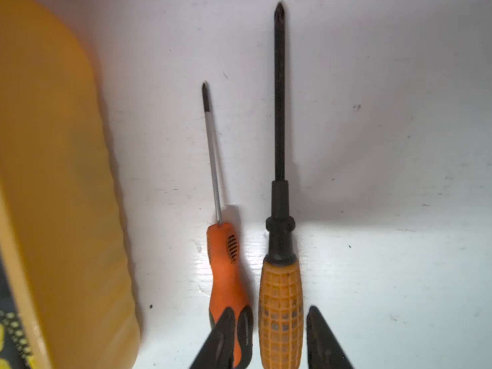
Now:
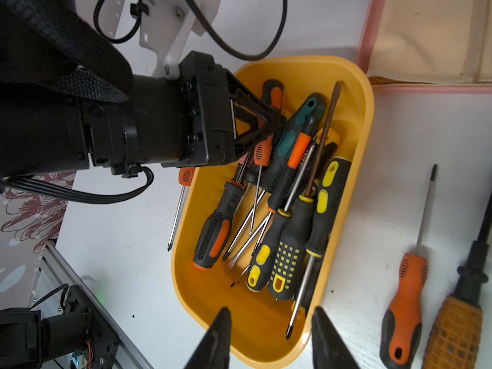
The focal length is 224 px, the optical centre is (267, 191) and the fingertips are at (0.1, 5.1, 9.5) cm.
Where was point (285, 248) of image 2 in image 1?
[10, 318]
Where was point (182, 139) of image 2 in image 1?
out of view
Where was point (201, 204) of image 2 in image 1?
out of view
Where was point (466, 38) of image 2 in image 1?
out of view
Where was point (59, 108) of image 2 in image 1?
out of view
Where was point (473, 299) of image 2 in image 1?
[284, 257]
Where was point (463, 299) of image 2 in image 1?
[275, 263]
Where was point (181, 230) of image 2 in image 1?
out of view
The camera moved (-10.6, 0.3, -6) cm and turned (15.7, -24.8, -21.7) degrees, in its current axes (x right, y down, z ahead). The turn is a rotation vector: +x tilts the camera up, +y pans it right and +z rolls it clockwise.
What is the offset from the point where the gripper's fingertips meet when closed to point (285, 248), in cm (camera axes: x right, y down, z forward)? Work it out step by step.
Same point in image 1: (10, 318)
Lens distortion: small
Without the rotation = (10, 318) rotated by (-15.7, 24.8, 21.7) degrees = (121, 278)
Shift in x = 121 - 285 = -164 px
Pixels from centre = 121 - 267 = -146 px
Depth = (focal length × move right - pixels from centre × move ahead) / shift = (224 × (-10.6) - (-146) × (-6)) / (-164) = (-2374.4 - 876) / (-164) = -3250.4 / (-164) = 19.8 cm
Right of the camera ≈ 1.6 cm
Down from the camera ≈ 4.7 cm
Offset = (right, down, depth) - fingertips = (1.6, 4.7, 19.8) - (0.1, 5.1, 9.5) = (1.5, -0.4, 10.3) cm
Would the fingertips close on that exact spot? no
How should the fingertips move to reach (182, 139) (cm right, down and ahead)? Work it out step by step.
Same point in image 1: out of view, so can't triangulate
Depth ≈ 14.5 cm
Right of the camera ≈ -5.5 cm
Down from the camera ≈ -3.1 cm
Offset = (right, down, depth) - fingertips = (-5.5, -3.1, 14.5) - (0.1, 5.1, 9.5) = (-5.6, -8.2, 5.0) cm
Would the fingertips close on that exact spot? no
